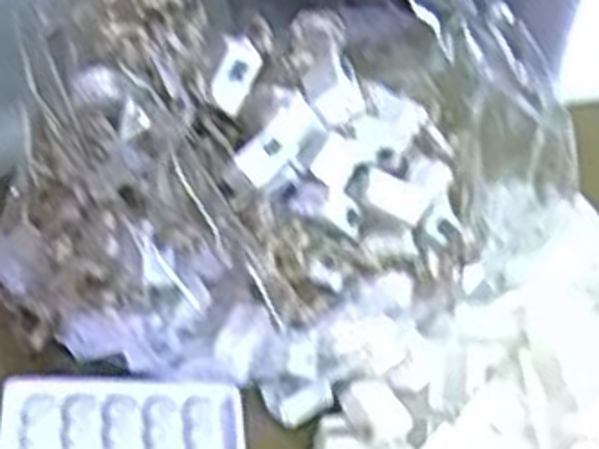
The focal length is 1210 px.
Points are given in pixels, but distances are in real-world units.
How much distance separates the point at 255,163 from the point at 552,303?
140mm

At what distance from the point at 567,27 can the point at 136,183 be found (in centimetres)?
28.8

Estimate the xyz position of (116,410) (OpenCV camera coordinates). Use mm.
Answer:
(-73, 74, 476)

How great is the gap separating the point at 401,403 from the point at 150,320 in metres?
0.10

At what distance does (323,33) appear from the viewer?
49.5cm

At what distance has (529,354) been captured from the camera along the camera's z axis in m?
0.48

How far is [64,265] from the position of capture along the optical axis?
1.527 ft

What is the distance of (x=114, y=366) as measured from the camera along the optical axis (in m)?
0.50

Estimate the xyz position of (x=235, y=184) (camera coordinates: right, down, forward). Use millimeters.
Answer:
(-24, -15, 460)

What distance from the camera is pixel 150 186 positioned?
48.6 cm

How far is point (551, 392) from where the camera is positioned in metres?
0.46

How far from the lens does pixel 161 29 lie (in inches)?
19.23

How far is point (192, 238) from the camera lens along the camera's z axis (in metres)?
0.47

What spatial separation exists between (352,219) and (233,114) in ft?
0.21

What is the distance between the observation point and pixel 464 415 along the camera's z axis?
18.04 inches

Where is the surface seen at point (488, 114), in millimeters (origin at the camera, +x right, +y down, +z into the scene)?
(83, -48, 537)
